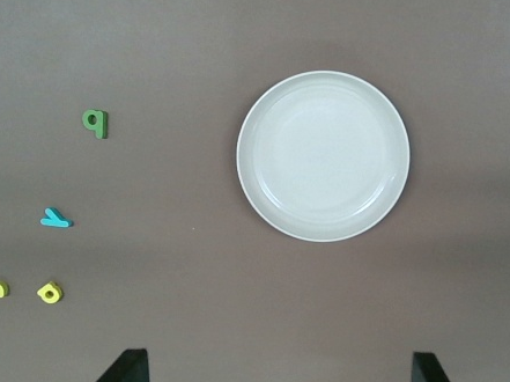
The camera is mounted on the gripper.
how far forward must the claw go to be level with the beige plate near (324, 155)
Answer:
37.8 cm
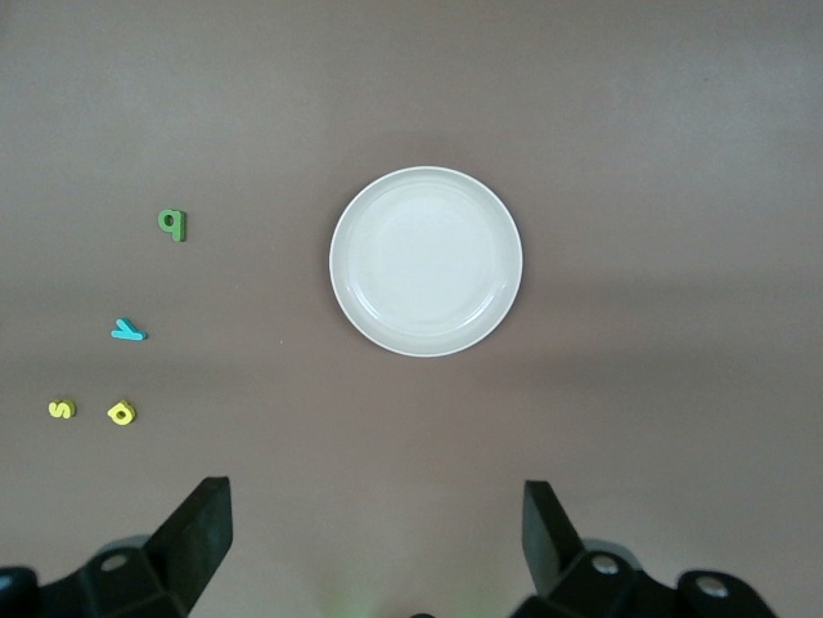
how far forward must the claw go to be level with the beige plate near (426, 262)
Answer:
37.8 cm
